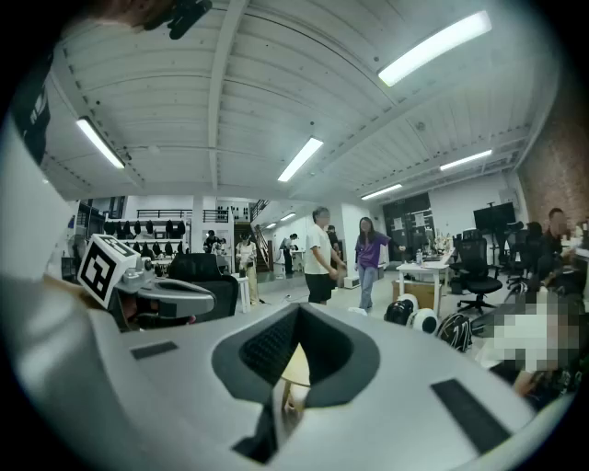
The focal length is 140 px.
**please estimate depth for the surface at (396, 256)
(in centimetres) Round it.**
476 cm

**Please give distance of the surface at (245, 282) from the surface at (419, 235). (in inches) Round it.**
122 in

